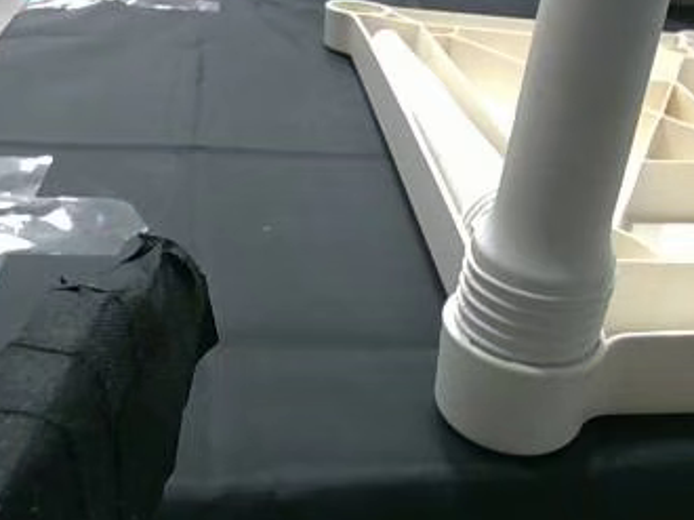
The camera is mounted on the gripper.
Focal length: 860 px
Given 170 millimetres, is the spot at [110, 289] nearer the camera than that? yep
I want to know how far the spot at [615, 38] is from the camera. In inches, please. approx. 8.9 inches
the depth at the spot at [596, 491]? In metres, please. approx. 0.296 metres
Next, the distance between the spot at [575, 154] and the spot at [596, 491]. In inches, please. approx. 4.9 inches
